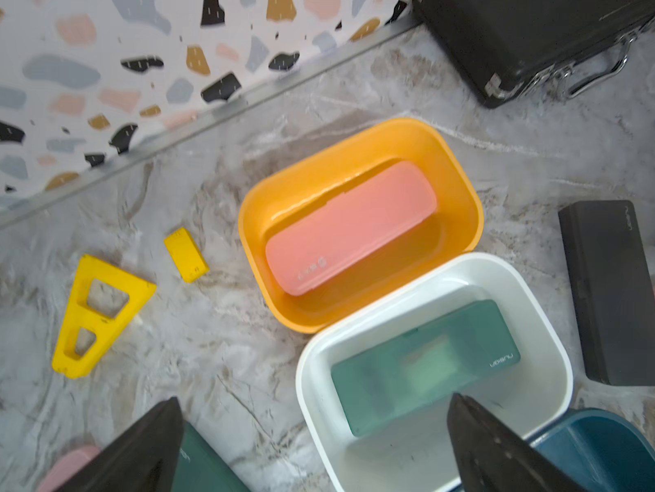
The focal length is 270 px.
(1) Can you tell how far the surface at (x=10, y=34) is from the camera? Tell me briefly.
Solution: Close to 0.242m.
(2) Depth reading at the surface at (x=29, y=391)? Tell me briefly.
Solution: Looks like 0.304m.
(3) the depth at the surface at (x=245, y=34)? Tell me briefly.
Solution: The surface at (x=245, y=34) sits about 0.354m away.
(4) Guess how far the surface at (x=316, y=391) is from the lens. Tell me briefly.
Solution: Around 0.292m.
(5) What distance is the surface at (x=530, y=154) from the camera at? Tell me briefly.
Solution: Approximately 0.386m.
(6) How far away from the viewer does the surface at (x=618, y=26) sit? Tell me briefly.
Solution: Looks like 0.362m.
(7) Could you check if the surface at (x=262, y=129) is closer to the camera than 0.2m? True or false?
Solution: false
(8) How far is the surface at (x=618, y=26) located from the surface at (x=245, y=34)? Tell me briefly.
Solution: ~0.458m
